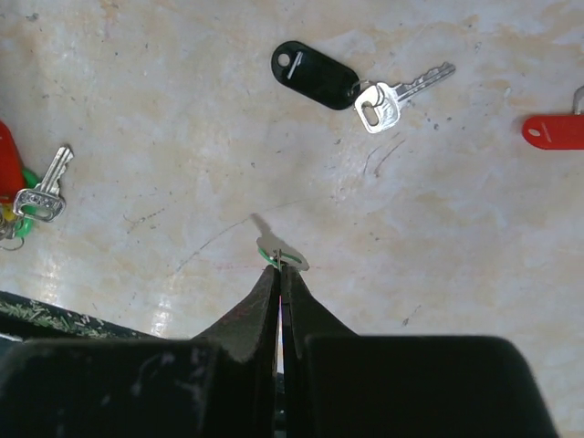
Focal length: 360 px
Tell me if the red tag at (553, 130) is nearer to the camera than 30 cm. Yes
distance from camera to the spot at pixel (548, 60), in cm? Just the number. 18.1
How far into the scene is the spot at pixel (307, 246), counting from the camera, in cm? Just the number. 23.3
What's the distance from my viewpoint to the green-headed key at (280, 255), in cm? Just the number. 23.6
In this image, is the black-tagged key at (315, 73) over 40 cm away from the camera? No
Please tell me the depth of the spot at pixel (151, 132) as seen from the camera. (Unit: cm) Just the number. 20.1
